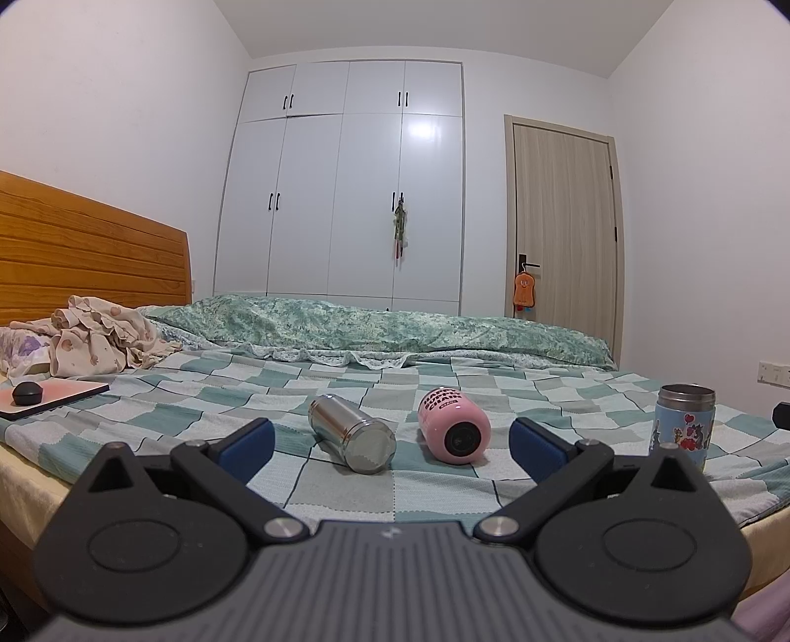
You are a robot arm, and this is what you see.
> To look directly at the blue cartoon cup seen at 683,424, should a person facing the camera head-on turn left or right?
left
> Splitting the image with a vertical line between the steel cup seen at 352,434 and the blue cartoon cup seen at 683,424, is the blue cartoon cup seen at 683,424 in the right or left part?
right
